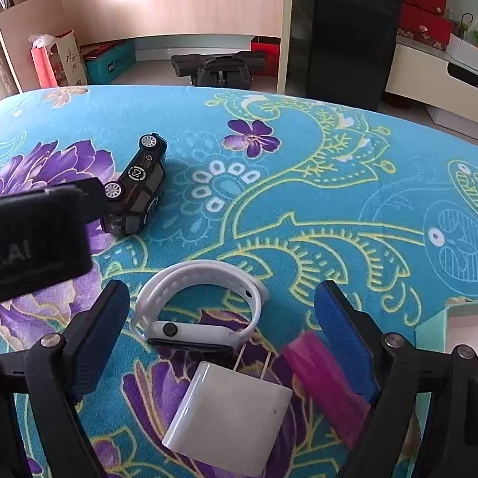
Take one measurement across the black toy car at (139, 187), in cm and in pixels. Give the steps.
Real size ≈ 2.8 cm
Edges: (120, 175), (158, 200)
Size in pixels = √((158 − 120)² + (200 − 175)²) = 45 px
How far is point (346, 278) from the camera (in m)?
0.142
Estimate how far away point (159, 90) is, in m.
0.285
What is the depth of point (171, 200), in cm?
18.1
